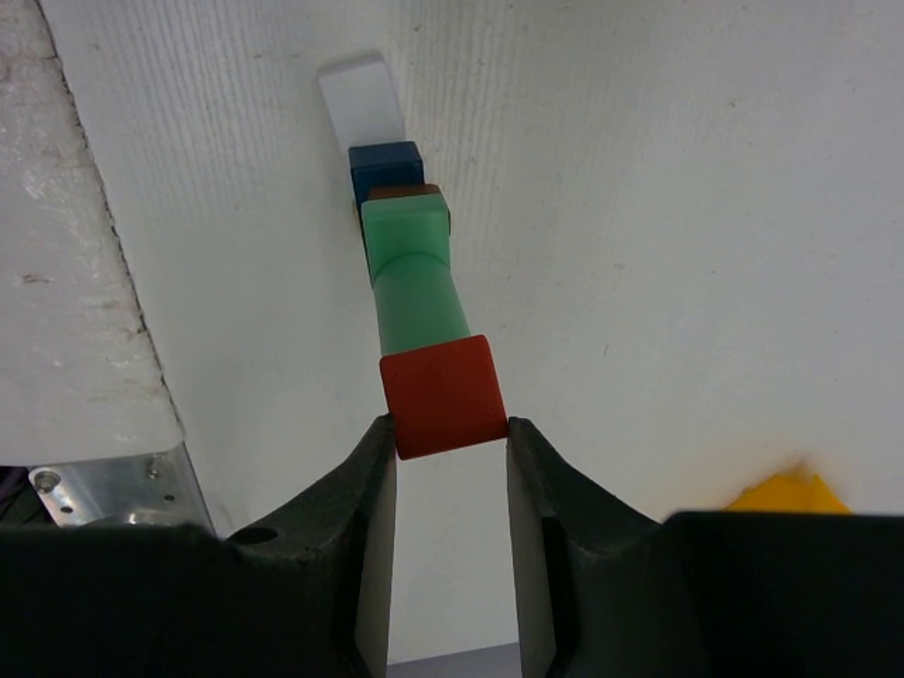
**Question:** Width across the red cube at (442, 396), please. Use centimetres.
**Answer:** Around 2.8cm.

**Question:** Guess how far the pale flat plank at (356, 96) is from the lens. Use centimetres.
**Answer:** Around 23.9cm.

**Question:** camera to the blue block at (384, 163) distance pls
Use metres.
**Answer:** Around 0.226m.

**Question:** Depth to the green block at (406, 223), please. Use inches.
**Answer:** Around 7.6in.

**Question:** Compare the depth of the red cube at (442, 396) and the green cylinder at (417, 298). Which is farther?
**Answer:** The green cylinder.

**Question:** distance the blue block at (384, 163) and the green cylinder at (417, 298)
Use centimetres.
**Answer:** Around 7.8cm.

